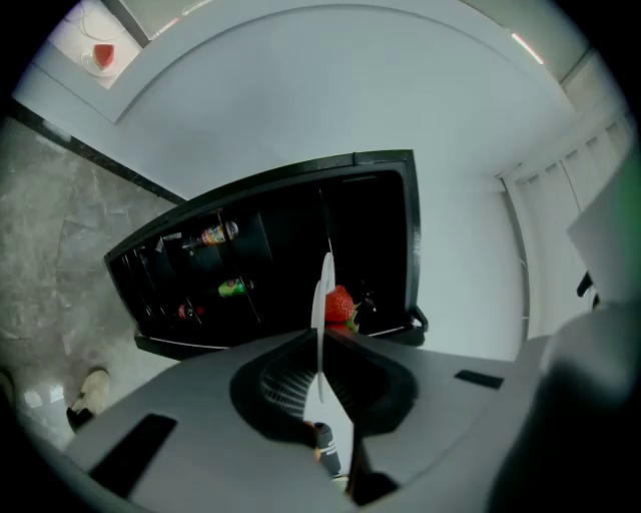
Is the strawberry seen at (340, 304) more remote from the camera than the spot at pixel (244, 237)?
=> no
how much further back is the green can seen at (232, 290) compared to the spot at pixel (224, 199)
Answer in inches.
=> 9
please estimate depth for the spot at pixel (371, 153)
Answer in inches.
=> 8
camera to the spot at pixel (268, 183) distance pls
Answer in inches.
=> 9
Say the depth of the spot at pixel (410, 169). Answer in inches.
=> 9
How far is the spot at pixel (366, 161) from me, looking through this camera? Answer in inches.
=> 9
Report the depth value at the spot at pixel (300, 165). Answer in inches.
=> 9
